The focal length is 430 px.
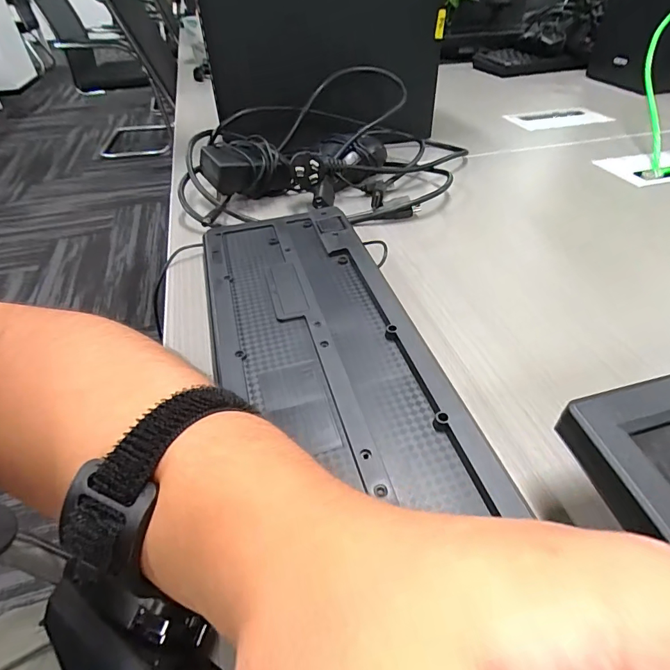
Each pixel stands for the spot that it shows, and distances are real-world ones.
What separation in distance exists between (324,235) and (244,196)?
0.145m

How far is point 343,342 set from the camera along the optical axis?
0.272 meters

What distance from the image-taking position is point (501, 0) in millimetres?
1191

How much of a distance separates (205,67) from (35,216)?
1.658 meters

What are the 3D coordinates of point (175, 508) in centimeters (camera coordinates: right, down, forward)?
(-4.5, 4.9, 12.6)

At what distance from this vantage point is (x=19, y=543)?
38.4 centimetres

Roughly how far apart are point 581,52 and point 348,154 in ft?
2.552

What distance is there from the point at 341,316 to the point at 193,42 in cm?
114.6

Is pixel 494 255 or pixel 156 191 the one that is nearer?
pixel 494 255

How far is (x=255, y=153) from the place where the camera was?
0.442 m

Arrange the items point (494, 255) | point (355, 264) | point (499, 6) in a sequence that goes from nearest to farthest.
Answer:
point (355, 264)
point (494, 255)
point (499, 6)

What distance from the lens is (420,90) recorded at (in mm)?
575

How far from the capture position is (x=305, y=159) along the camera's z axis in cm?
42.4

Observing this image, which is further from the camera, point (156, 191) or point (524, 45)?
point (156, 191)

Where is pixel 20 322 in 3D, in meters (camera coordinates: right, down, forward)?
(-0.163, -0.007, 0.226)

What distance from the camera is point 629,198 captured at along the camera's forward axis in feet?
1.514

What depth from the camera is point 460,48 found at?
99.8 centimetres

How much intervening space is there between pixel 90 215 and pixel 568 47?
2084 mm

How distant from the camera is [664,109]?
2.569 feet

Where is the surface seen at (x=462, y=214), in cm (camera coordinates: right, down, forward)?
(13.4, -12.7, 44.0)

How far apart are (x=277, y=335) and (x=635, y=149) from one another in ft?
1.848

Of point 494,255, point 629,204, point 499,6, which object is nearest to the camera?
point 494,255

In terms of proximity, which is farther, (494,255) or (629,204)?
(629,204)
